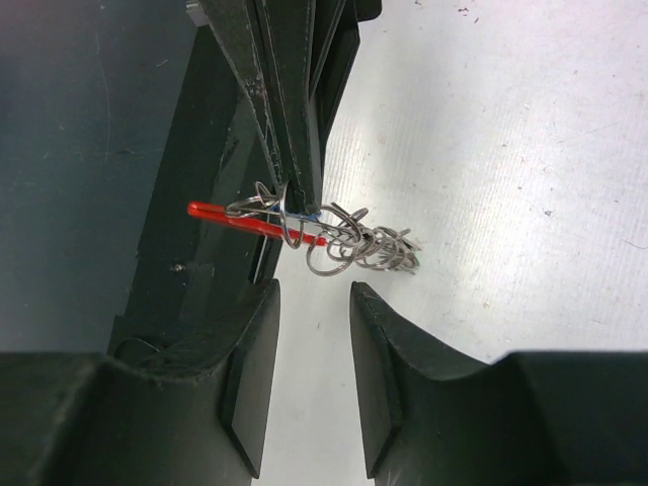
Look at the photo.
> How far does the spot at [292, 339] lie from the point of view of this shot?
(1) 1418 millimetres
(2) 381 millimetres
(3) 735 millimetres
2
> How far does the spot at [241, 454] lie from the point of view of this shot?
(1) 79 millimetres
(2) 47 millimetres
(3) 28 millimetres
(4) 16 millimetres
1
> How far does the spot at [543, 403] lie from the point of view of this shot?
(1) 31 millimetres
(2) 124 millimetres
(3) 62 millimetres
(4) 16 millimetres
1
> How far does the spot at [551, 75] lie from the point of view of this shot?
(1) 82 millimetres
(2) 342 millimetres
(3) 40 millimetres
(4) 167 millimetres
2
